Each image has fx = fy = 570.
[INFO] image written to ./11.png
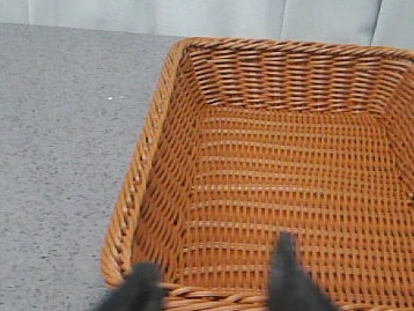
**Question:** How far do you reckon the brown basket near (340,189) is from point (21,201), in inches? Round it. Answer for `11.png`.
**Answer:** 10 in

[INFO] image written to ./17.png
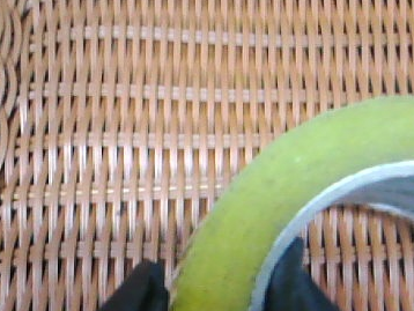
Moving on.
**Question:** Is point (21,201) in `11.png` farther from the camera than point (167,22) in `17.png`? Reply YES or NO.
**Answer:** YES

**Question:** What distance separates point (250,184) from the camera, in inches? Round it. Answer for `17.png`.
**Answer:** 5 in

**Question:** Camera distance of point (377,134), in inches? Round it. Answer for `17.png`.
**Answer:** 5 in

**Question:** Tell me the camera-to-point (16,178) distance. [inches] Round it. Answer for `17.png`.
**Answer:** 8 in

